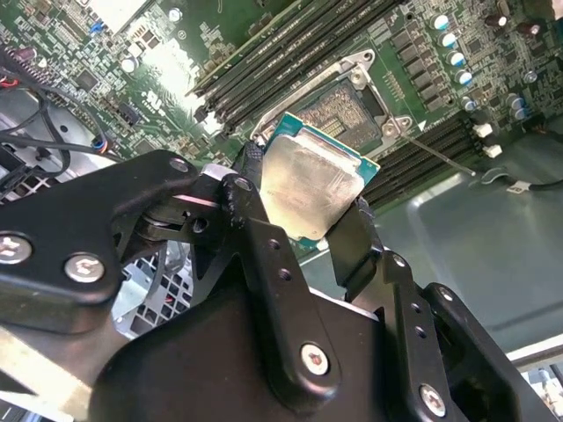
Question: What margin of depth does point (465, 236) have over point (136, 255)? Round it. Write numbers in words.
Answer: six inches

Question: What margin of depth does point (414, 202) have over point (525, 341)? Round it. Write numbers in words.
Answer: five inches

Question: What margin of depth does point (191, 185) have over point (297, 287)? Round it. Write numbers in words.
Answer: one inch

Question: Report the depth value at point (411, 338). Round it. Write numbers in words.
Answer: three inches

